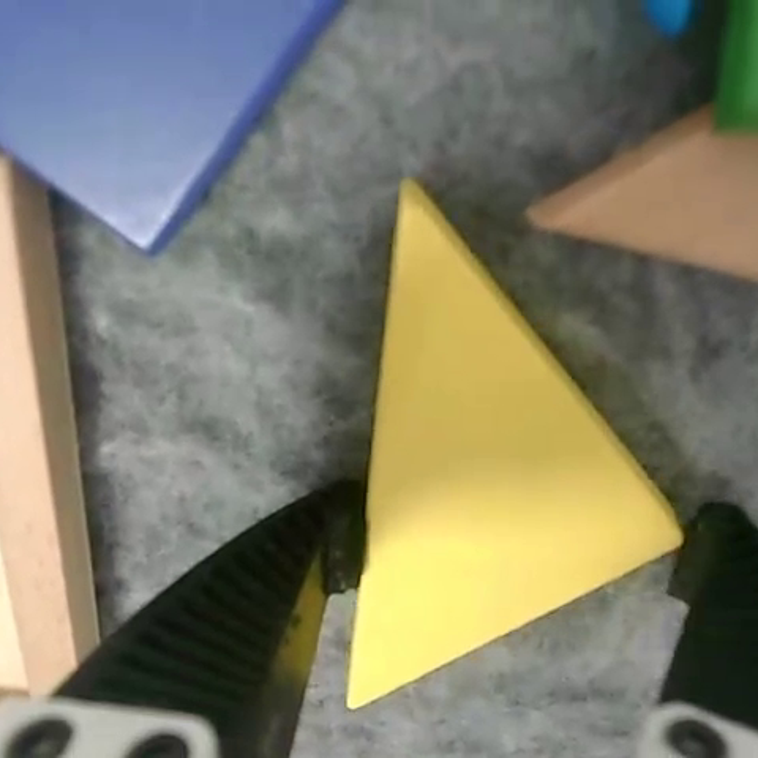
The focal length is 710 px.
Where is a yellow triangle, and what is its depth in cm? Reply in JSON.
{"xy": [512, 506], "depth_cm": 10.8}
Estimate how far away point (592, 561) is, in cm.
11.2
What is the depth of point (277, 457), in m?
0.113
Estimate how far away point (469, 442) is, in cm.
10.4
